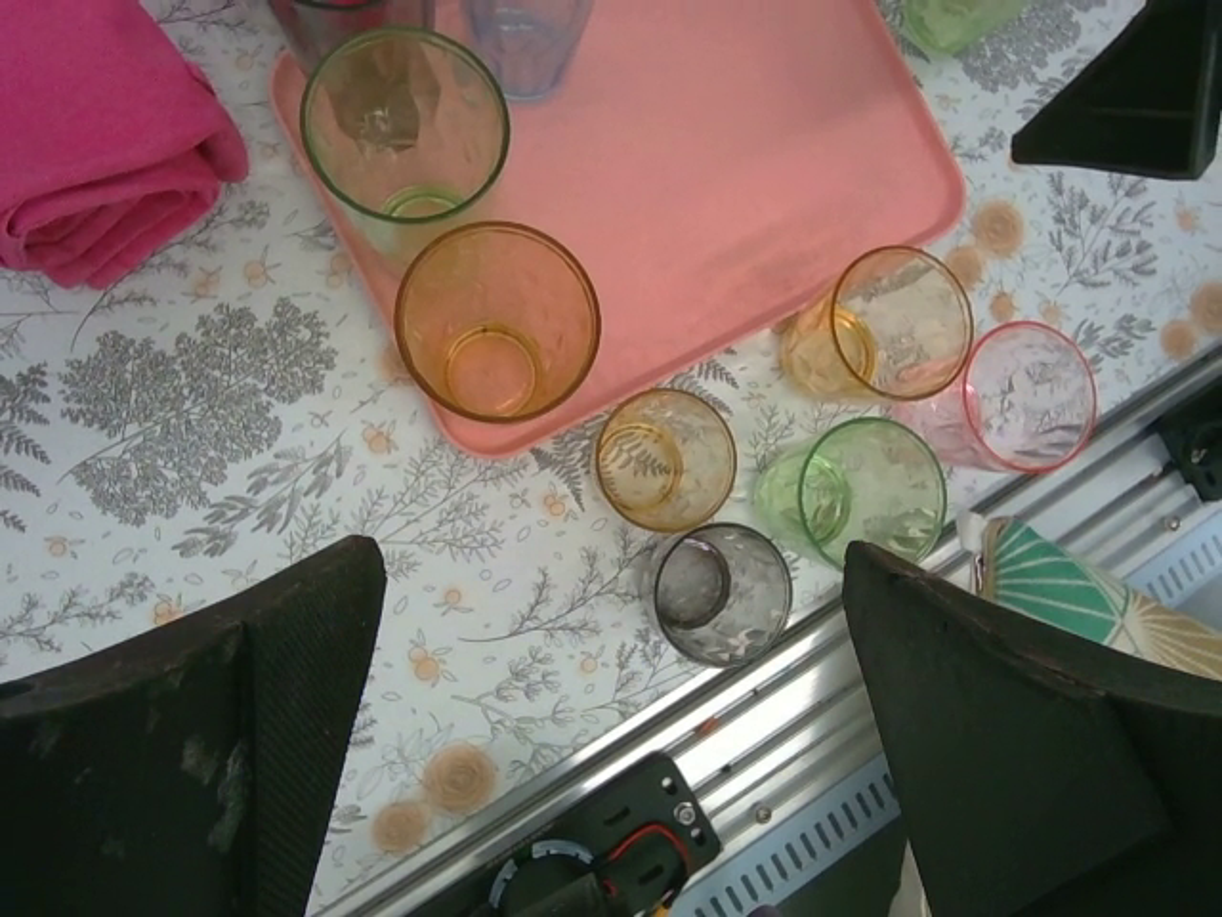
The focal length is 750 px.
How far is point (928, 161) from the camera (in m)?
0.501
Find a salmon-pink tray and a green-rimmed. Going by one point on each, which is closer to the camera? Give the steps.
Salmon-pink tray: at (764, 155), depth ≈ 48.1 cm
Green-rimmed: at (403, 121), depth ≈ 35.9 cm
Compare the depths: 35.9 < 48.1
Closer: green-rimmed
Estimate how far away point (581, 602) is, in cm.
44.3
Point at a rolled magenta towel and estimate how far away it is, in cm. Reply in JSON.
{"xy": [94, 136], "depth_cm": 34.6}
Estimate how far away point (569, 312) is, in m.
0.343
